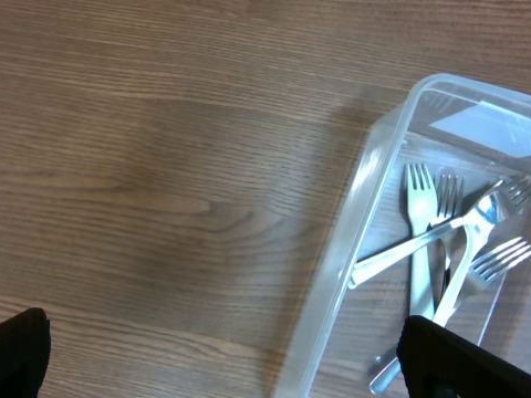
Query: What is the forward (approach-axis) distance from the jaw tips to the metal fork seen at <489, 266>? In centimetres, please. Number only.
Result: 19.4
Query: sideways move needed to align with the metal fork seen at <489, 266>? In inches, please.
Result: right by 9.4
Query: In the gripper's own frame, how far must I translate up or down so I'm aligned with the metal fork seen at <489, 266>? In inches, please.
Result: down by 4.9
